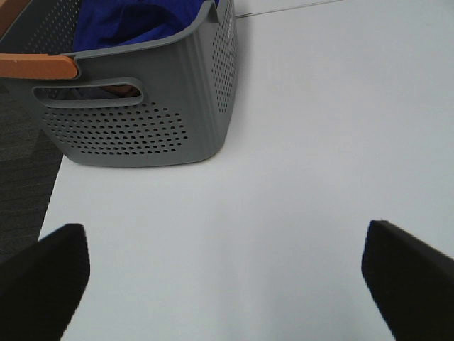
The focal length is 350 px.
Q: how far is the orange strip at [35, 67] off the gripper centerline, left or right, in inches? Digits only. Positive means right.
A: -6.9
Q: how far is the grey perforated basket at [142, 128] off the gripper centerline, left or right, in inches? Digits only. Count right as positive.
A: -3.6
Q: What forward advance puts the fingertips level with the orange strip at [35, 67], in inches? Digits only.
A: 9.6
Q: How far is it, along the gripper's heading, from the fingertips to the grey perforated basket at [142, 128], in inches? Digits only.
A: 11.4
